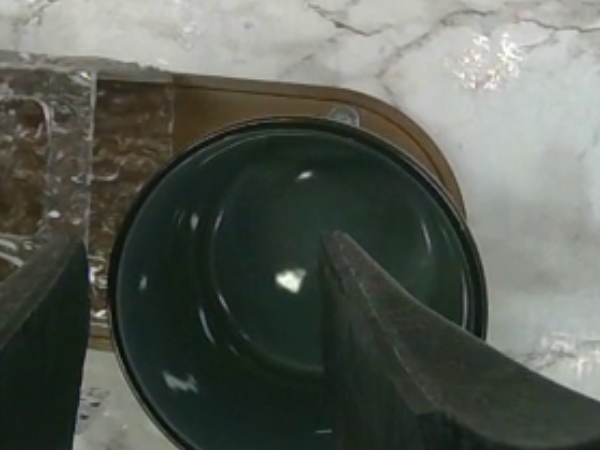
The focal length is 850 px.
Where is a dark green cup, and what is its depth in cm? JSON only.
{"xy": [216, 300], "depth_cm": 24.3}
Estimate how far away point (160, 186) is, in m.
0.206
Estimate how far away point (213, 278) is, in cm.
24.1
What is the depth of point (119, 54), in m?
0.324
